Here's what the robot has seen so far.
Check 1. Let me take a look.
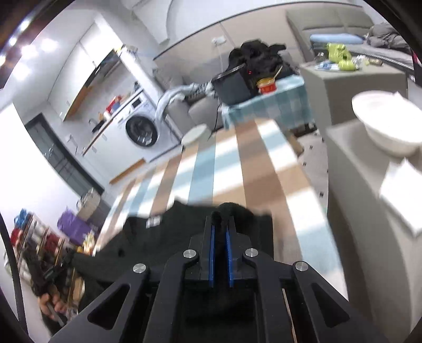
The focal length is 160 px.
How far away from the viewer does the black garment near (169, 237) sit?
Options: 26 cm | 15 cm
26 cm
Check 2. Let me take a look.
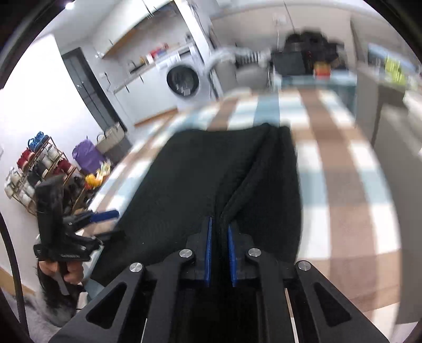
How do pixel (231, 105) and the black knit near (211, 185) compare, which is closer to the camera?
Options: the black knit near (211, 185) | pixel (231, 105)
the black knit near (211, 185)
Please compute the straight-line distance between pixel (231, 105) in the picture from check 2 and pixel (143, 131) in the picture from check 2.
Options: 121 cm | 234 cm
234 cm
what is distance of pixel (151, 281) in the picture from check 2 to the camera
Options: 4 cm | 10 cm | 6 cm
6 cm
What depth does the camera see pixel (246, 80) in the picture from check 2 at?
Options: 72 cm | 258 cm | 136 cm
136 cm
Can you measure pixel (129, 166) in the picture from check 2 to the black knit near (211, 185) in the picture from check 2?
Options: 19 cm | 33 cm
33 cm
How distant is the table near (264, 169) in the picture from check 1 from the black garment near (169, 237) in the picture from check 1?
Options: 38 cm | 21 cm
21 cm
